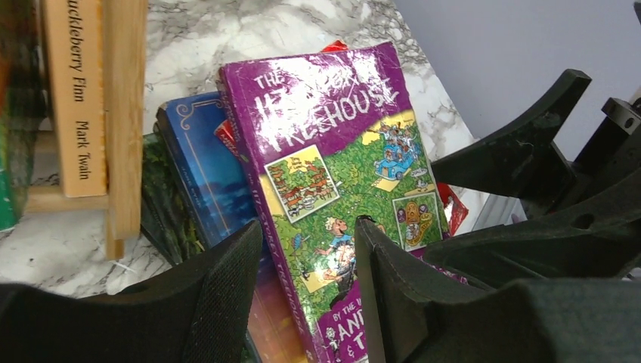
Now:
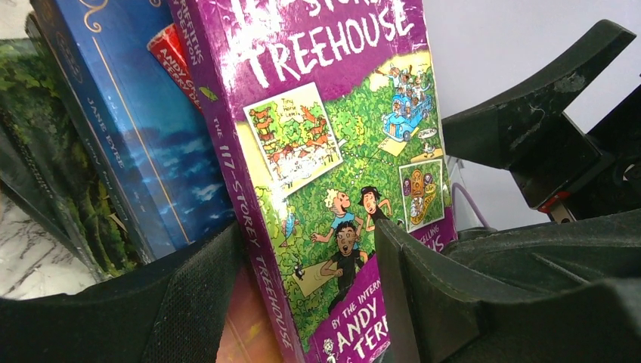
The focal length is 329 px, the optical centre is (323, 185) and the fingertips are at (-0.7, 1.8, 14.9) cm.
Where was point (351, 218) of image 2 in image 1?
[348, 239]
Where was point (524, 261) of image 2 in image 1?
[486, 258]
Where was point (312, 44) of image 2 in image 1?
[313, 119]
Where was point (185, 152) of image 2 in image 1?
[237, 196]
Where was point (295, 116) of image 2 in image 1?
[300, 168]
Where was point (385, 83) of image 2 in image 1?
[376, 138]
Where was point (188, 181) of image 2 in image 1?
[239, 215]
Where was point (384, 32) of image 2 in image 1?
[373, 102]
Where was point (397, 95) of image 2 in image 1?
[388, 145]
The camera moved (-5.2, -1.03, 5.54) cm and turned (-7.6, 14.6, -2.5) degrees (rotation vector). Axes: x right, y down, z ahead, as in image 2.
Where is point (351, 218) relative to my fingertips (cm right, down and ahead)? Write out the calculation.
Same point in image 1: (348, 239)
Lens distortion: small
Corrected for the turn = (348, 239) rotated by (7.6, -14.6, 2.5) degrees = (262, 194)
Shift in x = 262 - 351 = -89 px
Pixels from centre = 262 - 323 = -61 px
Depth = (focal length * move right - pixels from centre * move ahead) / shift = (329 * (-5.2) - (-61) * 5.54) / (-89) = (-1710.8 - (-337.94)) / (-89) = -1372.86 / (-89) = 15.4 cm
Right of the camera = (x - centre x) * depth / focal length = (351 - 323) * 15.4 / 329 = 1.3 cm
Down from the camera = (y - centre y) * depth / focal length = (218 - 185) * 15.4 / 329 = 1.5 cm
From the fingertips = (right, down, depth) - fingertips = (1.3, 1.5, 15.4) - (-0.7, 1.8, 14.9) = (2.0, -0.3, 0.5) cm
Between the fingers? maybe
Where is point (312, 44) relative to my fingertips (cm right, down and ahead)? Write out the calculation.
Same point in image 1: (313, 119)
Lens distortion: small
Corrected for the turn = (313, 119) rotated by (7.6, -14.6, 2.5) degrees = (229, 66)
Shift in x = 229 - 312 = -83 px
Pixels from centre = 229 - 323 = -94 px
Depth = (focal length * move right - pixels from centre * move ahead) / shift = (329 * (-5.2) - (-94) * 5.54) / (-83) = (-1710.8 - (-520.76)) / (-83) = -1190.04 / (-83) = 14.3 cm
Right of the camera = (x - centre x) * depth / focal length = (312 - 323) * 14.3 / 329 = -0.5 cm
Down from the camera = (y - centre y) * depth / focal length = (44 - 185) * 14.3 / 329 = -6.1 cm
From the fingertips = (right, down, depth) - fingertips = (-0.5, -6.1, 14.3) - (-0.7, 1.8, 14.9) = (0.2, -7.9, -0.6) cm
Between the fingers? no
